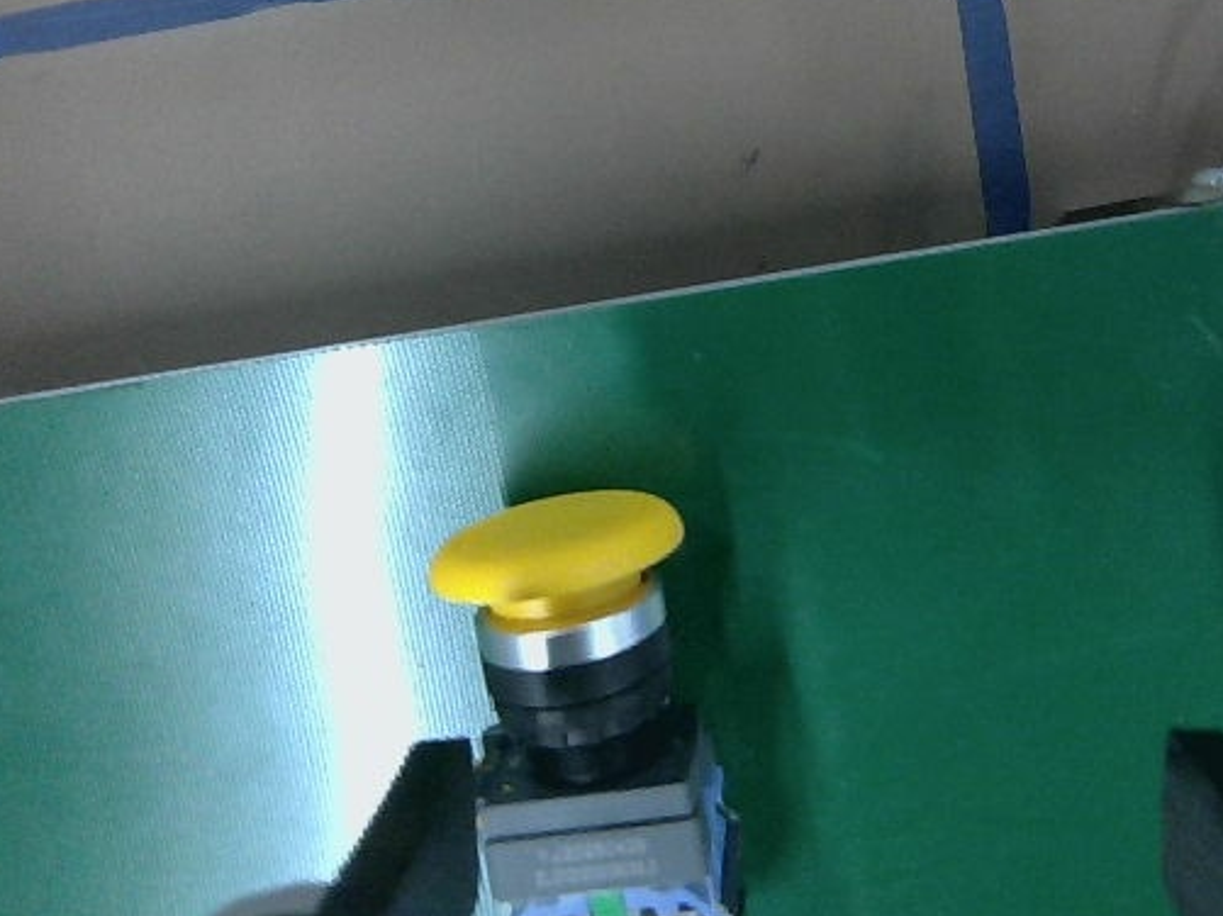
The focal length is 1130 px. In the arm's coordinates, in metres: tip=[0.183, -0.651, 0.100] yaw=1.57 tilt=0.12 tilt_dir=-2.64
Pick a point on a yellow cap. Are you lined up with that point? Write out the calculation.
Yellow cap: at (559, 561)
Spot straight below the gripper: (809, 688)
Gap right in the image ~ -0.037 m
Gap up in the image ~ 0.027 m
Image right, in the arm's axes = (cos(yaw), sin(yaw)) = (cos(1.57), sin(1.57)) = (0.001, 1.000)
Image up, in the arm's axes = (-sin(yaw), cos(yaw)) = (-1.000, 0.001)
Move = gap right * image right + gap up * image up = -0.037 * (0.001, 1.000) + 0.027 * (-1.000, 0.001) = (-0.027, -0.037) m
New position = tip + move = (0.183, -0.651) + (-0.027, -0.037) = (0.156, -0.688) m
Length of the move = sqrt((-0.027)**2 + (-0.037)**2) = 0.046 m
Lined up (within 0.02 m)? 0.046 >= 0.02, so no
